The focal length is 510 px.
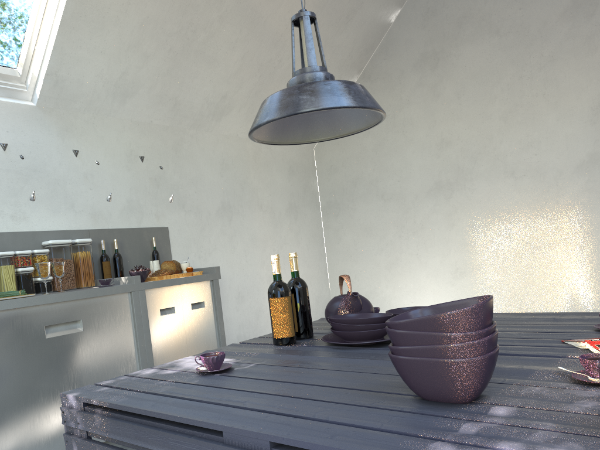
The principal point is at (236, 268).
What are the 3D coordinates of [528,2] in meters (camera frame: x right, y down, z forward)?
(2.59, -2.34, 4.51)

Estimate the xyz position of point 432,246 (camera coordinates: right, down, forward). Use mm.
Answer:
(2023, -230, 5281)

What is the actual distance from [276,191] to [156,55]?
209cm

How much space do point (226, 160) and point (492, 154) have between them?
8.24 ft

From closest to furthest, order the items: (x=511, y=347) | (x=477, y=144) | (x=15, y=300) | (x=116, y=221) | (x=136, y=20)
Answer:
(x=511, y=347)
(x=15, y=300)
(x=136, y=20)
(x=116, y=221)
(x=477, y=144)

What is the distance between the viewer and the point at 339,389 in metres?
1.26

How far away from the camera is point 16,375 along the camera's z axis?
282cm

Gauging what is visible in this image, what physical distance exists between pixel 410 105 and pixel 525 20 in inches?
47.1

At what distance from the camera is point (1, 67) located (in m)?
3.44

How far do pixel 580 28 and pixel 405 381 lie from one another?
4.64m

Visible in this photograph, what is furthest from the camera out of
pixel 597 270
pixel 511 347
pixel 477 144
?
pixel 477 144

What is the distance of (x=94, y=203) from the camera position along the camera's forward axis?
3.88 metres

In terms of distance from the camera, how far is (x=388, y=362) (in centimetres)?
147

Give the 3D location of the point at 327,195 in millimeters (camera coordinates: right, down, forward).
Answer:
(1088, -861, 6066)

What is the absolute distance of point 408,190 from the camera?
5401mm

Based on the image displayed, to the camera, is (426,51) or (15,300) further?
(426,51)

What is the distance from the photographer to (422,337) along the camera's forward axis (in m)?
1.03

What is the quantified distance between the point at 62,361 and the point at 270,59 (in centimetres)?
325

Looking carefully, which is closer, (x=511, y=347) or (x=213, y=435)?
(x=213, y=435)

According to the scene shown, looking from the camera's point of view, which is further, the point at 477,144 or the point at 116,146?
the point at 477,144

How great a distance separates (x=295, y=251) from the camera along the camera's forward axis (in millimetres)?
5706

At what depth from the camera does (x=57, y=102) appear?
12.1 feet

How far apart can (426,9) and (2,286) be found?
4.73 m
